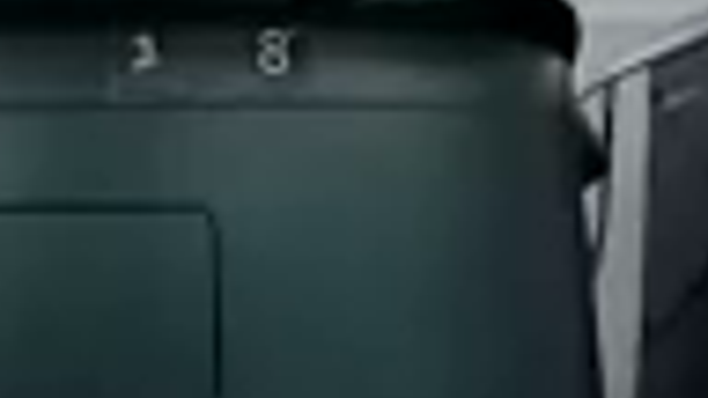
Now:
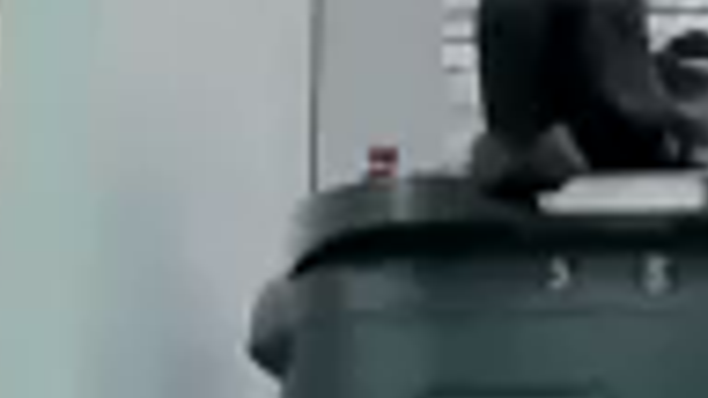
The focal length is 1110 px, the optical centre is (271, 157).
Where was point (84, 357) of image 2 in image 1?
out of view
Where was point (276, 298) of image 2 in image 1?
out of view
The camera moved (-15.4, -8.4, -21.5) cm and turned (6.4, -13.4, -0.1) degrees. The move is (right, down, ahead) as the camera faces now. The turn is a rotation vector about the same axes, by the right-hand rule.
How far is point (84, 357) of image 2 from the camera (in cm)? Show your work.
Match in image 1: out of view, so can't triangulate
Depth by eye ≈ 85.9 cm
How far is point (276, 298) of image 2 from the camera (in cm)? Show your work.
Match in image 1: out of view, so can't triangulate
Depth by eye ≈ 102.0 cm
